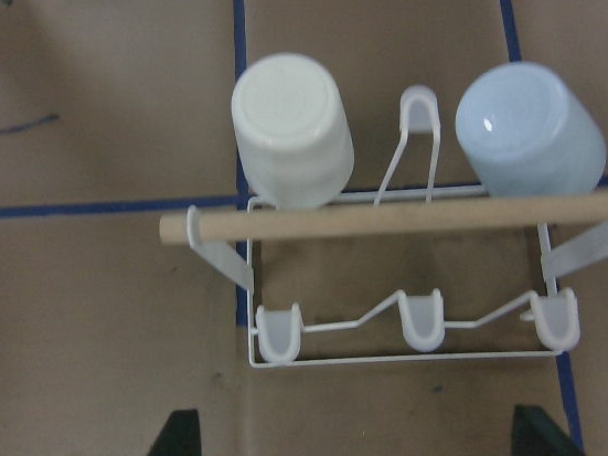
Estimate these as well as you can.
Tell me the distance between the camera and the pale-blue cup at (531,142). (Unit: inches)
10.2
How far is the white cup at (291,130) from where the picture was taken, in inches?
10.4
Is it the rack at (420,325) or point (545,55) that's farther from the camera?
point (545,55)
If you stretched a string from the pale-blue cup at (531,142) straight to the rack at (420,325), how long would it be, in inches?
4.3
